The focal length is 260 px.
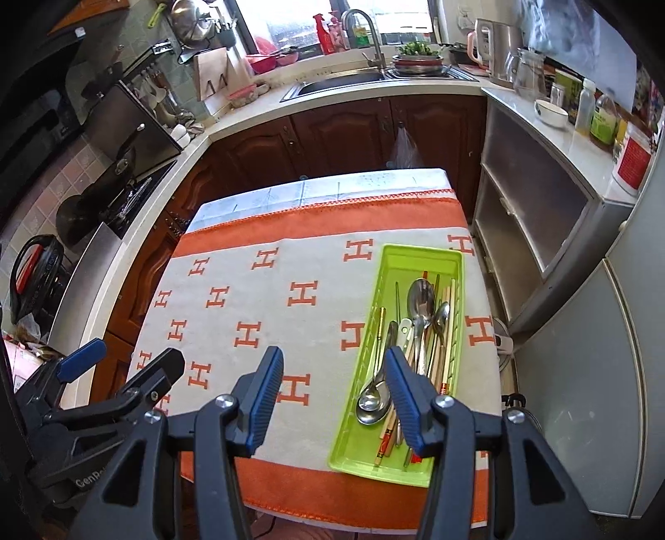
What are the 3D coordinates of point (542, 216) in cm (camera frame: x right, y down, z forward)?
(56.8, -19.1, 50.0)

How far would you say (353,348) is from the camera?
1.092 feet

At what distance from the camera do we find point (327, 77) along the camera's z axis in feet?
3.160

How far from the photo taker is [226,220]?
57.3 cm

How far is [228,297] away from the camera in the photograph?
43.4cm

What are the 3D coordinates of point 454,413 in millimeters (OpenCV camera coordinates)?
(40, 42, 71)

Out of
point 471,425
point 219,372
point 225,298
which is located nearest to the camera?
point 471,425

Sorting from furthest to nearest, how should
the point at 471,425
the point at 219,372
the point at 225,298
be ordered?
the point at 225,298
the point at 219,372
the point at 471,425

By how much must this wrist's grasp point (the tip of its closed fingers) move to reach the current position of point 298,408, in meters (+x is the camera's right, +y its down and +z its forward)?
(-0.047, 0.124, 0.174)

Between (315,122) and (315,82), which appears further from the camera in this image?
(315,82)

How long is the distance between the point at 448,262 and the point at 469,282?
0.153 feet

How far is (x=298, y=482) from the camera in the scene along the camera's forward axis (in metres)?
0.246

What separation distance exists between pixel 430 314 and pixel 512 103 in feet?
2.427

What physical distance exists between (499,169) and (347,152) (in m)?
0.585

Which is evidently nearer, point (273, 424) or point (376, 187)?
point (273, 424)

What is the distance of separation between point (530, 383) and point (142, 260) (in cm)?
124.6

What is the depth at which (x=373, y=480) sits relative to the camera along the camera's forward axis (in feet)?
0.763

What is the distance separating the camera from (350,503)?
0.722 feet

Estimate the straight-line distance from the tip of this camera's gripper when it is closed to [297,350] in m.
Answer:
0.233

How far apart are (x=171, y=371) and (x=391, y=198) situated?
46.0 cm

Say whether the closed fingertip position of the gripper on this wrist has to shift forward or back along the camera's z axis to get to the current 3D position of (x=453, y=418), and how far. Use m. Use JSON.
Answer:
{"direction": "back", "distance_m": 0.061}

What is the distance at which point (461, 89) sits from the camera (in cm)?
60.5

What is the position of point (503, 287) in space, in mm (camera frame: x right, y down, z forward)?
(661, 5, 829)

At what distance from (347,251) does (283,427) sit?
0.949ft

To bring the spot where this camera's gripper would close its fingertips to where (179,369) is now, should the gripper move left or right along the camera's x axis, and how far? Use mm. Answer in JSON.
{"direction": "left", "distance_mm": 94}

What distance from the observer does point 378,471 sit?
0.233 meters
